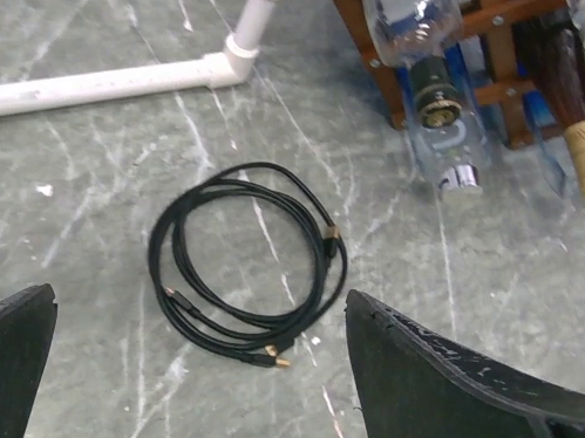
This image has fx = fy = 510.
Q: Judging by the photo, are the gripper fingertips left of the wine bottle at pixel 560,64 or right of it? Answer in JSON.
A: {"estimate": "left"}
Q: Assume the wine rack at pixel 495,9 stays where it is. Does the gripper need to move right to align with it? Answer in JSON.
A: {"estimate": true}
